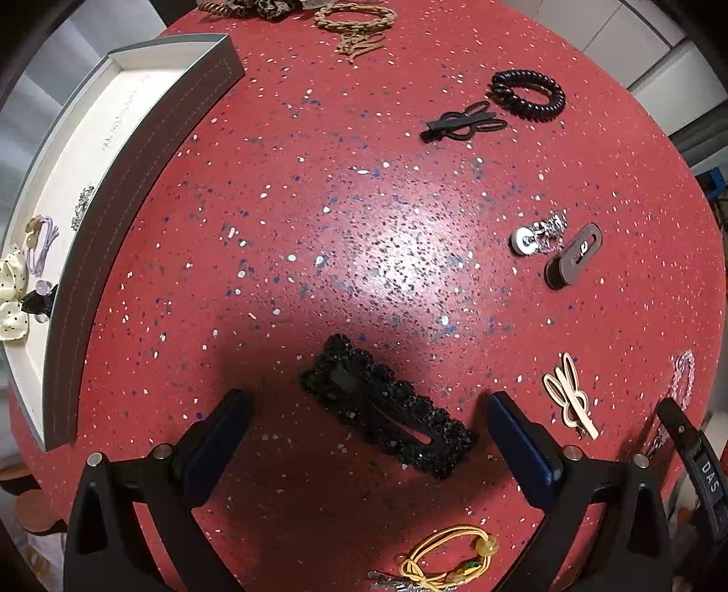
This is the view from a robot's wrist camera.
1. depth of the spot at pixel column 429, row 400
11 cm
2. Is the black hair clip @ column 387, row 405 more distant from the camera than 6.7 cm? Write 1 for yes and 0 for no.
1
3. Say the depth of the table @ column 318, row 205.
12 cm
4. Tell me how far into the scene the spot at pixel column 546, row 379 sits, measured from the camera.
11 cm
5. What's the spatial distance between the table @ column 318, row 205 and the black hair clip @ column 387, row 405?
9 cm
